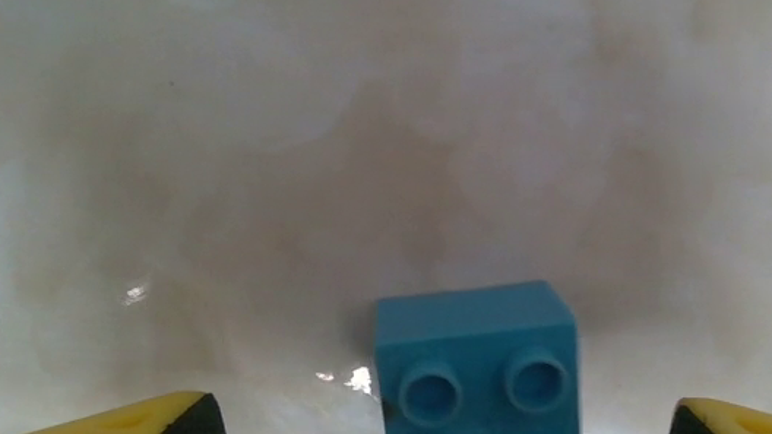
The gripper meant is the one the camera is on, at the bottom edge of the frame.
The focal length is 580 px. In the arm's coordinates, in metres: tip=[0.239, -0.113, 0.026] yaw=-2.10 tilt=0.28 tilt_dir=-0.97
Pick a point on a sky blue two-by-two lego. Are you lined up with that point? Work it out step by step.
Sky blue two-by-two lego: pixel (475, 399)
Where the gripper would land: (444, 423)
Error right in the picture ~ 0.004 m
Error up in the picture ~ 0.007 m
Picture right, in the arm's axes = (cos(yaw), sin(yaw)) = (cos(-2.10), sin(-2.10)) = (-0.505, -0.863)
Picture up, in the arm's axes = (-sin(yaw), cos(yaw)) = (0.863, -0.505)
Move = error right * picture right + error up * picture up = 0.004 * (-0.505, -0.863) + 0.007 * (0.863, -0.505) = (0.004, -0.007) m
Target = tip + move = (0.239, -0.113) + (0.004, -0.007) = (0.243, -0.120) m
Distance to move = sqrt(0.004**2 + (-0.007)**2) = 0.008 m
Lined up (within 0.02 m)? 0.008 < 0.02, so yes
